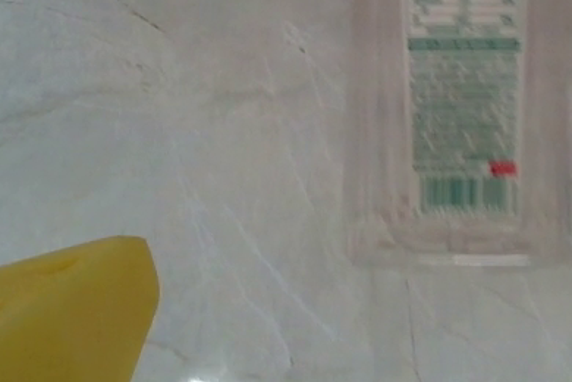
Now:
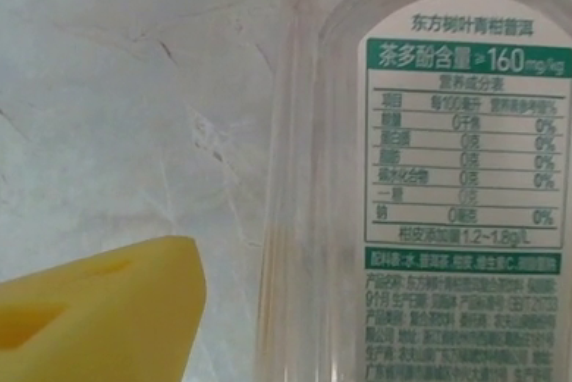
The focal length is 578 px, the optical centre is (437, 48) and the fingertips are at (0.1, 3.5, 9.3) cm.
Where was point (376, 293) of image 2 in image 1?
[415, 63]
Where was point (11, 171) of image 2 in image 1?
[165, 65]
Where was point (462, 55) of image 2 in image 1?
out of view
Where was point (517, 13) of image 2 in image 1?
out of view
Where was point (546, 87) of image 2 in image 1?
out of view
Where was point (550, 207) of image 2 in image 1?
[511, 14]
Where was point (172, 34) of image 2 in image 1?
out of view
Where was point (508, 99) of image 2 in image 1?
out of view
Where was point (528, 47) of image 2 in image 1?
out of view
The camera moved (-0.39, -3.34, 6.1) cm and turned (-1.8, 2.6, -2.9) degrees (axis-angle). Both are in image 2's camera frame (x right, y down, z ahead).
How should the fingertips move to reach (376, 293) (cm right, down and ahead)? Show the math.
In image 1: (415, 63)
Lens distortion: small
With the camera's turn undone = (415, 63) rotated by (1.8, -2.6, 2.9) degrees = (388, 43)
Disparity in y = 43 - 293 = -250 px
Pixels from centre = 43 - 48 = -5 px
Depth = (focal length * move down - pixels from centre * move ahead) / disparity = (578 * (-3.34) - (-5) * 6.1) / (-250) = (-1930.52 - (-30.5)) / (-250) = -1900.02 / (-250) = 7.6 cm
Right of the camera = (x - centre x) * depth / focal length = (376 - 437) * 7.6 / 578 = -0.8 cm
Down from the camera = (y - centre y) * depth / focal length = (293 - 48) * 7.6 / 578 = 3.2 cm
From the fingertips = (right, down, depth) - fingertips = (-0.8, 3.2, 7.6) - (0.1, 3.5, 9.3) = (-0.9, -0.3, -1.7) cm
Between the fingers? yes
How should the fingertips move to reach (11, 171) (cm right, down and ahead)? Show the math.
In image 1: (165, 65)
Lens distortion: small
With the camera's turn undone = (165, 65) rotated by (1.8, -2.6, 2.9) degrees = (132, 32)
Disparity in y = 32 - 171 = -139 px
Pixels from centre = 32 - 48 = -16 px
Depth = (focal length * move down - pixels from centre * move ahead) / disparity = (578 * (-3.34) - (-16) * 6.1) / (-139) = (-1930.52 - (-97.6)) / (-139) = -1832.92 / (-139) = 13.2 cm
Right of the camera: about -9.9 cm
Down from the camera: about 2.8 cm
From the fingertips = (right, down, depth) - fingertips = (-9.9, 2.8, 13.2) - (0.1, 3.5, 9.3) = (-10.0, -0.7, 3.9) cm
Between the fingers? no
